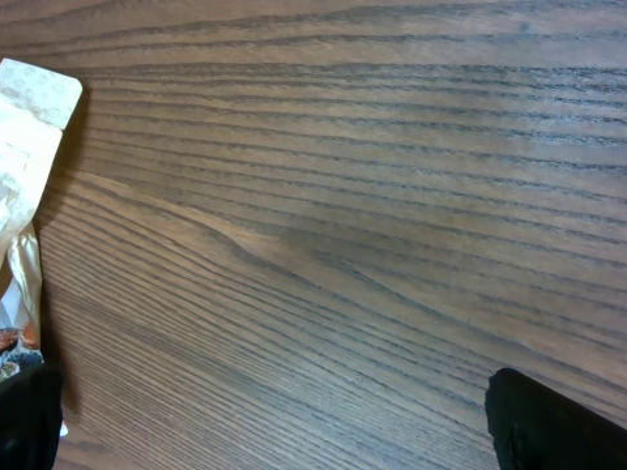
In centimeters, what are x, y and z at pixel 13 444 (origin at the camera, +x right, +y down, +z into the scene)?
(-5.6, 3.9, 7.5)

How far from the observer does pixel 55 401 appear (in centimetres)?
9.0

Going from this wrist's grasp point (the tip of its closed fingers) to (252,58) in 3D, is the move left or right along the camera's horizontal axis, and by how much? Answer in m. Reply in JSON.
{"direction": "left", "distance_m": 0.020}

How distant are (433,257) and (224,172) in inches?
3.94

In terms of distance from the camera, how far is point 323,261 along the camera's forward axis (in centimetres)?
18.8

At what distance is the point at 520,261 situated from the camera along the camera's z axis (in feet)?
0.535

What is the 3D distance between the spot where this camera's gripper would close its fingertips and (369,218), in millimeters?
98

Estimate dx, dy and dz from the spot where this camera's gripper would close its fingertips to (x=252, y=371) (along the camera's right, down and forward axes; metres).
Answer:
(-0.024, 0.033, 0.114)

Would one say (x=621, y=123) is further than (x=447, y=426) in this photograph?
No

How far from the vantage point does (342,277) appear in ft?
0.610

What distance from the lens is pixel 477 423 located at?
0.178 m

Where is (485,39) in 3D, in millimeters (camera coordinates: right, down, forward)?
(61, -70, 155)

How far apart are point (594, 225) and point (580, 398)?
0.215 feet

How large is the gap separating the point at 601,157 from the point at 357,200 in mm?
86

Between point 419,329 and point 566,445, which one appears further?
point 419,329

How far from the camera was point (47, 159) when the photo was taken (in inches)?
7.92

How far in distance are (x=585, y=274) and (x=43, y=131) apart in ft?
0.794

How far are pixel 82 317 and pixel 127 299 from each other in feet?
0.126

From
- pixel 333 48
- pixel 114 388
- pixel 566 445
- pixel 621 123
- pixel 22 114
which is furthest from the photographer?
pixel 114 388

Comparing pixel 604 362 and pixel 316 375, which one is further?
pixel 316 375

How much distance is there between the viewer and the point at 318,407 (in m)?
0.200

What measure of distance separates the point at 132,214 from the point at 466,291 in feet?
0.543

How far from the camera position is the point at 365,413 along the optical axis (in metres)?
0.193

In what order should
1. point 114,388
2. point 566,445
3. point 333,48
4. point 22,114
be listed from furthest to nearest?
point 114,388
point 22,114
point 333,48
point 566,445

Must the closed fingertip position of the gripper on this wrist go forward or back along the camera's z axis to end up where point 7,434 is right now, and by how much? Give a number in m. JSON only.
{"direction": "back", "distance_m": 0.022}

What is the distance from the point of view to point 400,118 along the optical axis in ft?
0.551

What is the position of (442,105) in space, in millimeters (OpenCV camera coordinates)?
(48, -49, 163)
